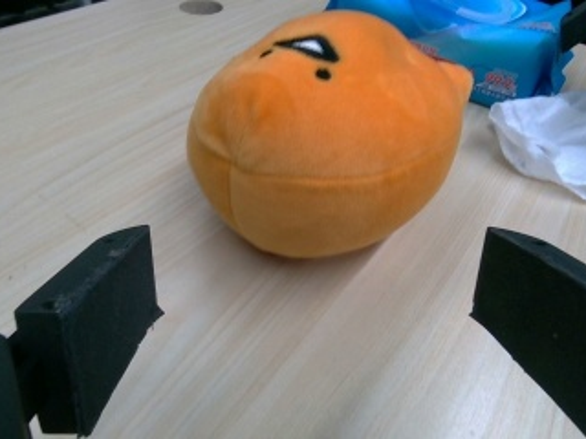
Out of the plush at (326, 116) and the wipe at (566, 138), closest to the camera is the plush.
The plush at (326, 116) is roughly 0.10 metres across.
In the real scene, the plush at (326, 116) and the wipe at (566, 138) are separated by 0.25 metres, point to point.
